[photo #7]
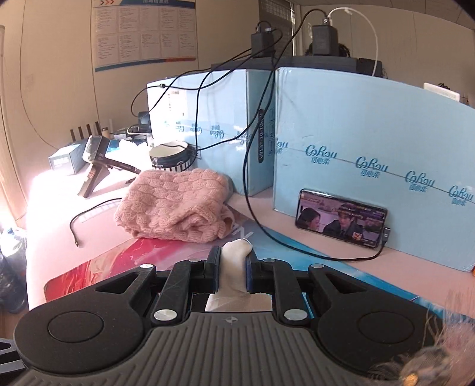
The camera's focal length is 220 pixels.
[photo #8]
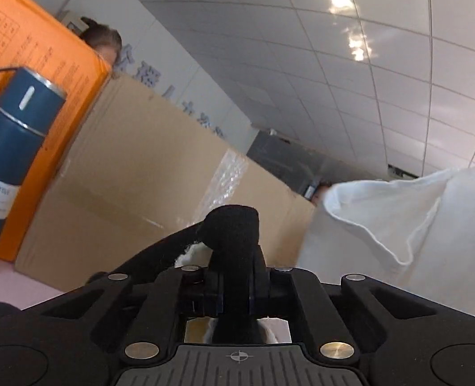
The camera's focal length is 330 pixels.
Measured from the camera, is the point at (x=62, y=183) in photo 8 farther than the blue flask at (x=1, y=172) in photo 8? yes
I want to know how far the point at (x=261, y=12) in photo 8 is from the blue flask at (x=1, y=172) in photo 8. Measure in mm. roughly 3104mm
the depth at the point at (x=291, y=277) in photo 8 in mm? It's about 99mm away.
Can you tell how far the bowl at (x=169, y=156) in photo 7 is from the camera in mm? Looks like 538mm.
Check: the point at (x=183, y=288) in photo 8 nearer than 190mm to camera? yes
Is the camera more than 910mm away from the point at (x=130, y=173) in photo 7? no
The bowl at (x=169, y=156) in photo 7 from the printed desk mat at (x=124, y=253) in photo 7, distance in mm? Somewhere around 279mm.
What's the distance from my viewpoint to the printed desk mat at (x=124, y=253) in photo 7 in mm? It's about 345mm away.
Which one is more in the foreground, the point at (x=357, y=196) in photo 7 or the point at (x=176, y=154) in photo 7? The point at (x=357, y=196) in photo 7 is closest.
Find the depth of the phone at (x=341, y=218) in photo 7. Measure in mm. Depth: 342mm.
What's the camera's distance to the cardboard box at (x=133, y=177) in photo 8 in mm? Somewhere near 386mm.
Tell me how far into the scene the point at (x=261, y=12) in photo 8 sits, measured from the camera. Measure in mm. The point at (x=261, y=12) in photo 8 sits about 2824mm away.
